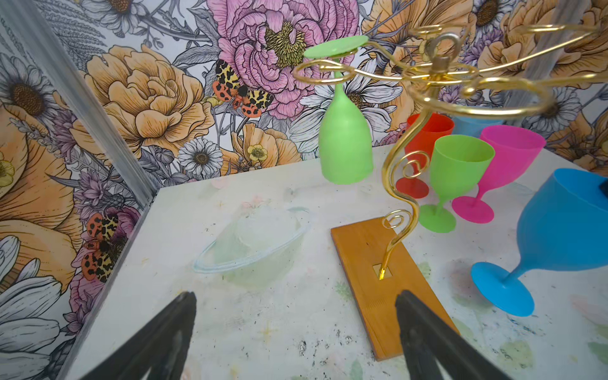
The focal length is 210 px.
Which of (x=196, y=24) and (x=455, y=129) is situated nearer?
(x=455, y=129)

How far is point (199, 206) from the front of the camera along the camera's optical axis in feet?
1.896

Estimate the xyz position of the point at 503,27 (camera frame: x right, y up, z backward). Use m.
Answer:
(0.544, 0.381, -0.560)

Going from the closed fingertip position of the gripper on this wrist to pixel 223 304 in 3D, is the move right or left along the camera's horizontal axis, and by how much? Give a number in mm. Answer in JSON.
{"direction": "left", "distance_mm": 128}

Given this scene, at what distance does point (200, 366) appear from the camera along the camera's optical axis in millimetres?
318

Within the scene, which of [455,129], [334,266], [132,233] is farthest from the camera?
[132,233]

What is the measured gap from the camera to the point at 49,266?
1.263ft

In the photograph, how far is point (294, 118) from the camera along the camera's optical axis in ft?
2.026

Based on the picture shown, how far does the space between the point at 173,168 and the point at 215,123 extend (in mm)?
195

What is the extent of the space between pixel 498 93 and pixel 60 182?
1167 millimetres

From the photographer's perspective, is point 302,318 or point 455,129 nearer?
point 302,318

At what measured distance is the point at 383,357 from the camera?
28.5 centimetres

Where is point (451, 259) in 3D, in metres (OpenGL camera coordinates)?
(0.284, -0.131, -0.392)

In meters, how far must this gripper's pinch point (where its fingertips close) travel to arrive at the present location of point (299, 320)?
0.298

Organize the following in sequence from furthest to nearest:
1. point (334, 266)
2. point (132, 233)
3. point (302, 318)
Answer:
point (132, 233) → point (334, 266) → point (302, 318)

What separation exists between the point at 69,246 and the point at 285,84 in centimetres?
57.2

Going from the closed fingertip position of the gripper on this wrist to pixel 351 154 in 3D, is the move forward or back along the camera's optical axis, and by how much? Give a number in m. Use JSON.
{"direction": "forward", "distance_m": 0.201}

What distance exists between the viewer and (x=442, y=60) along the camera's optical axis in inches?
6.91

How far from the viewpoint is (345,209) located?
0.511 m

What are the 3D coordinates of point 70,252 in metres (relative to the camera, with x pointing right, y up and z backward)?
(-0.448, -0.129, -0.424)

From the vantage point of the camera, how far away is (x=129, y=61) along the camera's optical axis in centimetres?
48.2

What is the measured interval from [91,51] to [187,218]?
39.8cm

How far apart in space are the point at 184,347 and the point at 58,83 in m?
0.643

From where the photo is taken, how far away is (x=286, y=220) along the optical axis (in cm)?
50.6

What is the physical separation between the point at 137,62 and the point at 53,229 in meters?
0.362

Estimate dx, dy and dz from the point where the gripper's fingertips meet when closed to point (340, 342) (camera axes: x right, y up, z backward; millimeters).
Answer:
(67, -172, -225)

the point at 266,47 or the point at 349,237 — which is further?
the point at 266,47
